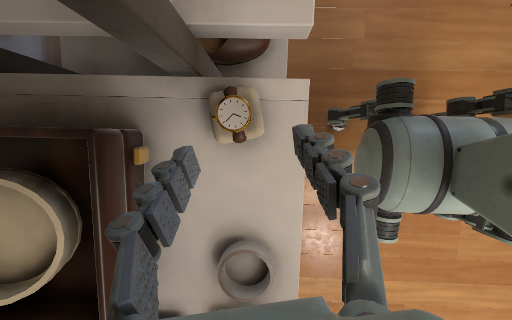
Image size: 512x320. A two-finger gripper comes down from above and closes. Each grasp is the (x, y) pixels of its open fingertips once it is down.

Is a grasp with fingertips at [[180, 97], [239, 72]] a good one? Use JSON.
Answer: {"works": false, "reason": "slips"}

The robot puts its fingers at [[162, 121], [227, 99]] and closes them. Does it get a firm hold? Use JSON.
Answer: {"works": false, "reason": "finger_hits_object"}

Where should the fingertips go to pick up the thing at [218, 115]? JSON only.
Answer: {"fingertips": [[203, 123], [272, 110]]}

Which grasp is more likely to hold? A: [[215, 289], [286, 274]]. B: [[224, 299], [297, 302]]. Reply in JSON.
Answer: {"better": "A", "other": "slips"}

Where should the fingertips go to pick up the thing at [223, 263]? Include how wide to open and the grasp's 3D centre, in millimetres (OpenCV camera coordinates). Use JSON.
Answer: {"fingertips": [[210, 262], [284, 271]], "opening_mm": 83, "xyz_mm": [-10, 119, 247]}

